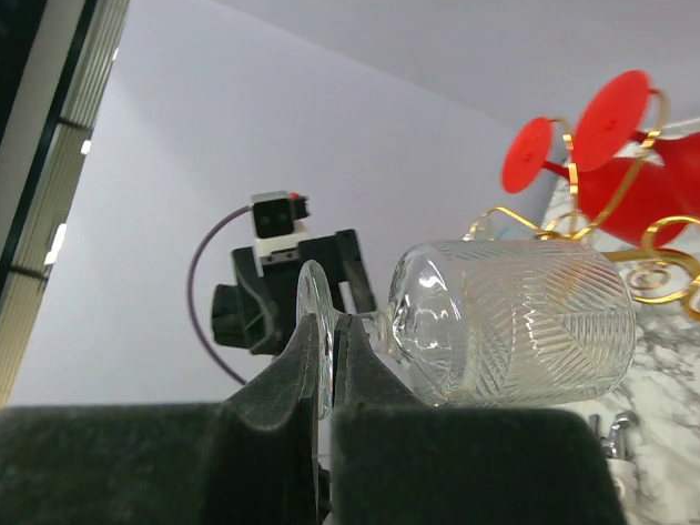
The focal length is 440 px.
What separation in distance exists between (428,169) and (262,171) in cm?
35.5

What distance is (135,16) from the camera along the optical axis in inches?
32.36

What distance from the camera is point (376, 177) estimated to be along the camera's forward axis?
0.93 meters

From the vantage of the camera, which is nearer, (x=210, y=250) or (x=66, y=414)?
(x=66, y=414)

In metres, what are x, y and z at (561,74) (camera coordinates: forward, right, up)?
(0.687, 0.340, 0.301)

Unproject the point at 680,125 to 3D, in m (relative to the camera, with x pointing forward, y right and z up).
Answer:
(0.679, 0.527, 0.218)

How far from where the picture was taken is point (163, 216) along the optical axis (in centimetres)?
86.9

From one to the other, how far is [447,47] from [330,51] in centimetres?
26.7

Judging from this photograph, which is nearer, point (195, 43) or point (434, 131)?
point (195, 43)

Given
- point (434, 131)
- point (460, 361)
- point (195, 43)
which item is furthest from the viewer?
point (434, 131)

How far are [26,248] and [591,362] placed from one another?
291.1cm

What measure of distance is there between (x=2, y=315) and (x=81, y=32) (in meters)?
1.61

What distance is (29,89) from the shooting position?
230.1 centimetres

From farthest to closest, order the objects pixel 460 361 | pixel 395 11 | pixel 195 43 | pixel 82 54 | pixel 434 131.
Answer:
pixel 82 54
pixel 434 131
pixel 195 43
pixel 395 11
pixel 460 361

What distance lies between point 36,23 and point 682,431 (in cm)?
313.6

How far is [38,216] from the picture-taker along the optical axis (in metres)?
2.39

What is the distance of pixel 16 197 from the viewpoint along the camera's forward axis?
7.683ft

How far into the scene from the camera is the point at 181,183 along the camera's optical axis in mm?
868

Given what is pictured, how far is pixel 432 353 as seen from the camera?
144mm

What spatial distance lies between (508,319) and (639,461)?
591 mm

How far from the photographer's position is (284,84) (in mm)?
877

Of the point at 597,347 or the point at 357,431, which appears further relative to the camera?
the point at 597,347

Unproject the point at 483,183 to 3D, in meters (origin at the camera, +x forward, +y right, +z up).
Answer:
(0.968, 0.298, 0.176)
